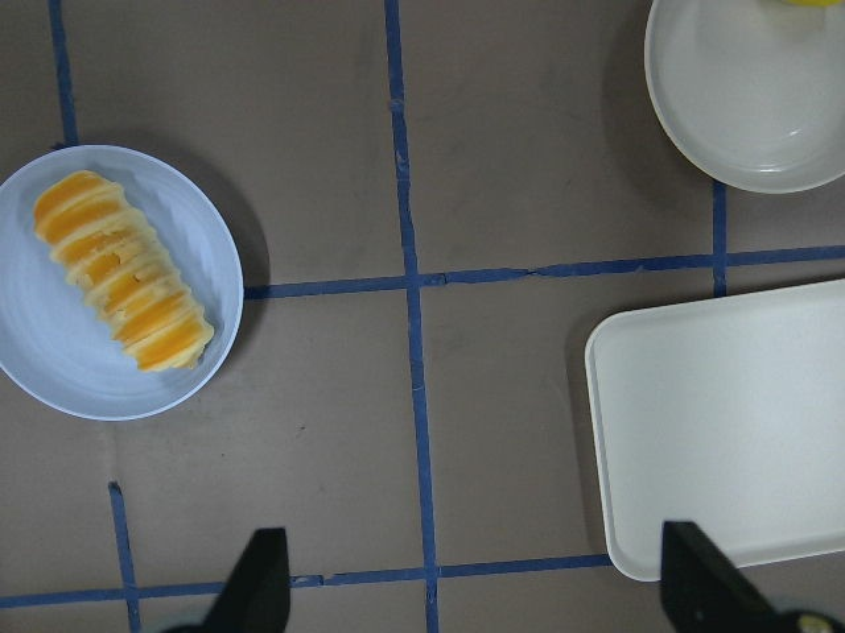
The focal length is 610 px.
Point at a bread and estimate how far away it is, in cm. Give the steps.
Position in the image: (112, 256)
Opposite edges: (59, 181), (187, 367)
Size in the image = sqrt((187 - 59)^2 + (367 - 181)^2) = 226 px
True size: about 15.5 cm
Depth = focal length * true size / size in the image = 610 * 15.5 / 226 = 41.8 cm
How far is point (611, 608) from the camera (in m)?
0.509
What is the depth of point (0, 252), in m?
0.449
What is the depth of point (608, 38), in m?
0.452
